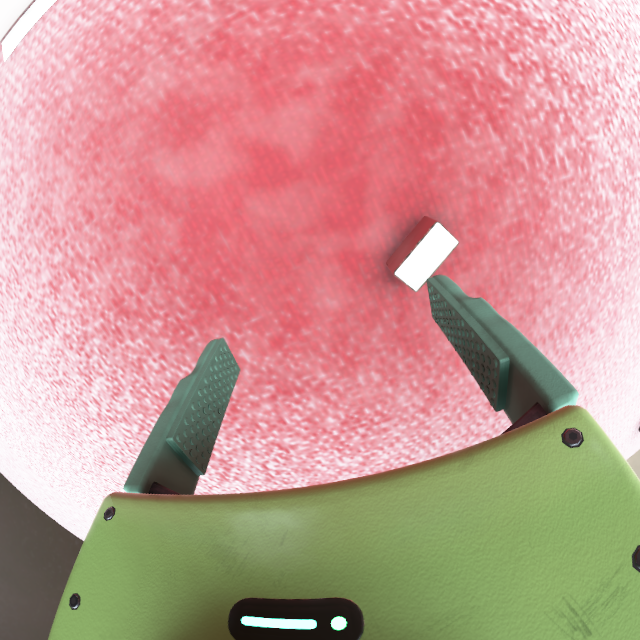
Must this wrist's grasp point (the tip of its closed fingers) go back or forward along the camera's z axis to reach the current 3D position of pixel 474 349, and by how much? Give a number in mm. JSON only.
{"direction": "back", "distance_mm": 54}

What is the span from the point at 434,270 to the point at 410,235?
0.128 feet

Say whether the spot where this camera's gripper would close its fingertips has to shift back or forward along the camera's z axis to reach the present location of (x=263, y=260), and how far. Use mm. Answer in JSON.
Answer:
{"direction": "forward", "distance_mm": 123}

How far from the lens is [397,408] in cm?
35.5

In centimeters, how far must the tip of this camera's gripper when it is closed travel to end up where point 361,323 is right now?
15.8

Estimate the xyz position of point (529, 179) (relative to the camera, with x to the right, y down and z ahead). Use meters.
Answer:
(0.211, -0.141, 0.225)

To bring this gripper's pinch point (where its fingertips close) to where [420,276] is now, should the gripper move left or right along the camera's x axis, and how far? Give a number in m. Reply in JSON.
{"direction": "right", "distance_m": 0.081}

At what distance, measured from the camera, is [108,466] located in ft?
1.479

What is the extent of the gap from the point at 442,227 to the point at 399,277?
5.6cm

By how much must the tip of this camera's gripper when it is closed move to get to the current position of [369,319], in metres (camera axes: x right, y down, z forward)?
(0.046, -0.004, 0.151)

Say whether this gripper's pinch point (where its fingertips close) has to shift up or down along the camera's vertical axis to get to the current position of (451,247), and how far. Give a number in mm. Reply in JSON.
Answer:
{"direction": "up", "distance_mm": 65}

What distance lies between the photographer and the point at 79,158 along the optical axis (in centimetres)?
20.9

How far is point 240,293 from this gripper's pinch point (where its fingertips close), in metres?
0.163

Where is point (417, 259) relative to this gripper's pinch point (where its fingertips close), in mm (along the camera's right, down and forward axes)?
(77, -54, 87)

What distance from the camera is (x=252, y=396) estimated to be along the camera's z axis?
345 mm

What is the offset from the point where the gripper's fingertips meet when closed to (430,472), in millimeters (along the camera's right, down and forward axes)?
(14, 20, -106)

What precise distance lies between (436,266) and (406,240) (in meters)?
0.037

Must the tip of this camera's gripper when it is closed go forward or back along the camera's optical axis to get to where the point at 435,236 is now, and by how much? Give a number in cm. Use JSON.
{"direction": "forward", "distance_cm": 7.8}

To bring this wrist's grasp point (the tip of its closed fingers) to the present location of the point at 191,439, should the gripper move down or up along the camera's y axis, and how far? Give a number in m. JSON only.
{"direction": "down", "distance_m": 0.040}

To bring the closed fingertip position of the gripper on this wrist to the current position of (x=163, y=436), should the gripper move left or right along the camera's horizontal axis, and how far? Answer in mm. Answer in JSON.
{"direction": "left", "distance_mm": 57}
